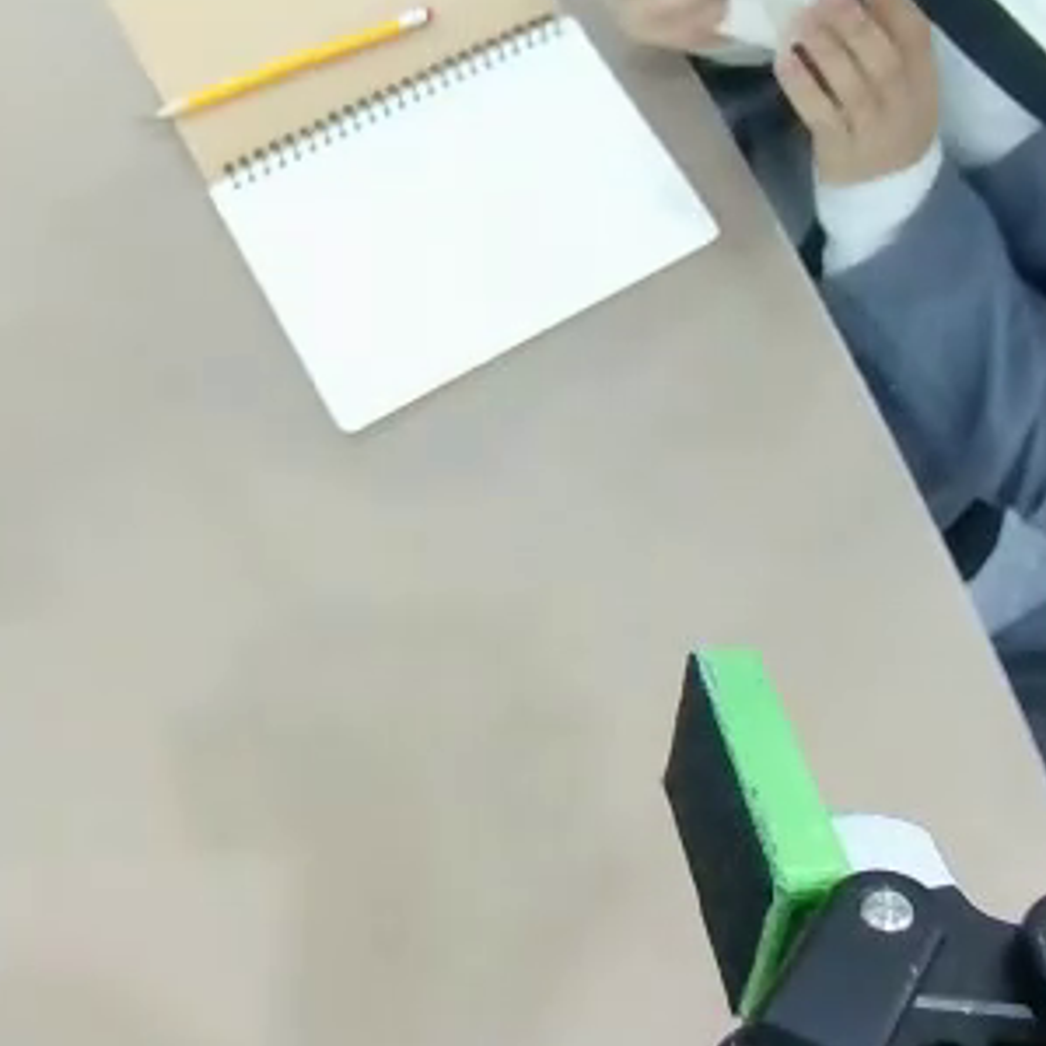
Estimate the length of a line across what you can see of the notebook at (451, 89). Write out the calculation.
True size ~ 20.7 cm
Opposite edges: (222, 214), (576, 22)
Size in the image = sqrt((576 - 222)**2 + (214 - 22)**2) = 403 px
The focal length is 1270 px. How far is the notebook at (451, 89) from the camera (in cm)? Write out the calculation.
Distance from the camera = focal length * true size / size in the image = 1270 * 20.7 / 403 = 65.2 cm
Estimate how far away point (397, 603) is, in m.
0.55
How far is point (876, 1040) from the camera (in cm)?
7.8
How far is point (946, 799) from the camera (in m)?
0.53
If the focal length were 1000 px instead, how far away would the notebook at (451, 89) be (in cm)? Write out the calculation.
Distance from the camera = focal length * true size / size in the image = 1000 * 20.7 / 403 = 51.4 cm
